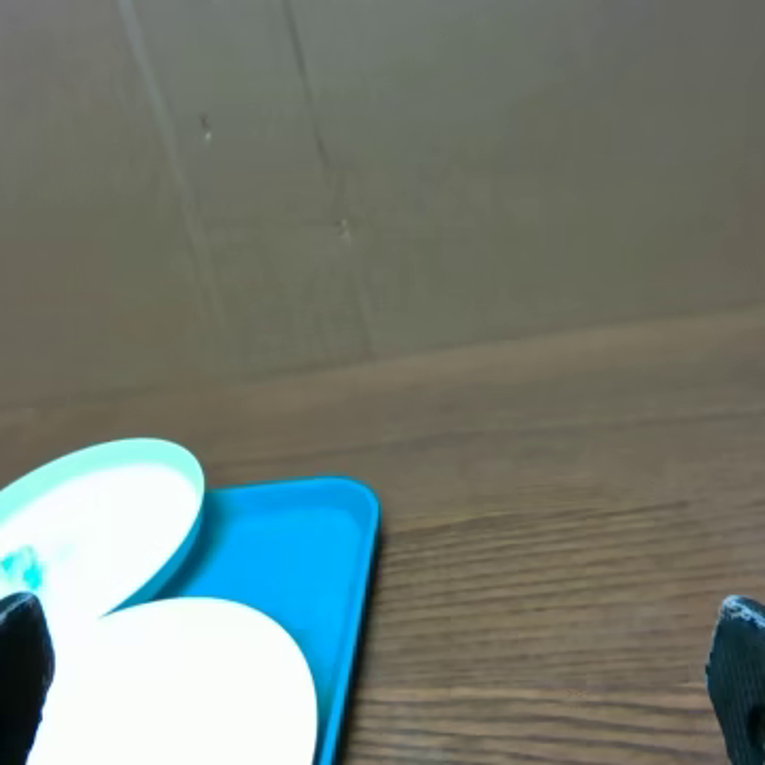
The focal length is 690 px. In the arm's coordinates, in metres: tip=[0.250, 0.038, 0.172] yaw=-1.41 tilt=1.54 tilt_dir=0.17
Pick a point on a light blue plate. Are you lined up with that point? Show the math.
Light blue plate: at (66, 530)
Spot straight below the gripper: below the image
Error right in the image ≈ -0.262 m
Error up in the image ≈ 0.307 m
Image right, in the arm's axes = (cos(yaw), sin(yaw)) = (cos(-1.41), sin(-1.41)) = (0.160, -0.987)
Image up, in the arm's axes = (-sin(yaw), cos(yaw)) = (0.987, 0.160)
Move = error right × image right + error up × image up = -0.262 × (0.160, -0.987) + 0.307 × (0.987, 0.160) = (0.261, 0.308) m
Goal = tip + move = (0.250, 0.038) + (0.261, 0.308) = (0.511, 0.346) m
Distance to move = √(0.261² + 0.308²) = 0.404 m
Lined up (within 0.02 m)? 0.404 ≥ 0.02, so no
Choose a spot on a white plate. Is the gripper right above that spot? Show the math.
White plate: at (192, 678)
Spot straight below the gripper: below the image
Error right in the image ≈ -0.137 m
Error up in the image ≈ 0.167 m
Image right, in the arm's axes = (cos(yaw), sin(yaw)) = (cos(-1.41), sin(-1.41)) = (0.160, -0.987)
Image up, in the arm's axes = (-sin(yaw), cos(yaw)) = (0.987, 0.160)
Move = error right × image right + error up × image up = -0.137 × (0.160, -0.987) + 0.167 × (0.987, 0.160) = (0.143, 0.162) m
Goal = tip + move = (0.250, 0.038) + (0.143, 0.162) = (0.393, 0.200) m
Distance to move = √(0.143² + 0.162²) = 0.216 m
Lined up (within 0.02 m)? 0.216 ≥ 0.02, so no
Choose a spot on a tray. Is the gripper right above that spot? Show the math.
Tray: at (332, 530)
Spot straight below the gripper: below the image
Error right in the image ≈ -0.074 m
Error up in the image ≈ 0.269 m
Image right, in the arm's axes = (cos(yaw), sin(yaw)) = (cos(-1.41), sin(-1.41)) = (0.160, -0.987)
Image up, in the arm's axes = (-sin(yaw), cos(yaw)) = (0.987, 0.160)
Move = error right × image right + error up × image up = -0.074 × (0.160, -0.987) + 0.269 × (0.987, 0.160) = (0.254, 0.116) m
Goal = tip + move = (0.250, 0.038) + (0.254, 0.116) = (0.504, 0.154) m
Distance to move = √(0.254² + 0.116²) = 0.279 m
Lined up (within 0.02 m)? 0.279 ≥ 0.02, so no
